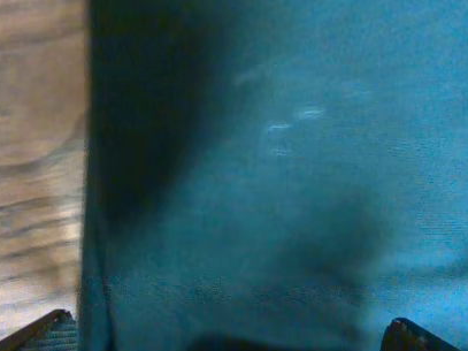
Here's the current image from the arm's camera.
[INFO] the dark garment at pixel (344, 163) distance along gripper axis: 0.9 inches
[INFO] wrist image vertical delta from the tool axis to the dark garment at pixel (344, 163): 1.4 inches up
[INFO] the dark garment at pixel (344, 163) lateral offset from jaws: 1.2 inches right
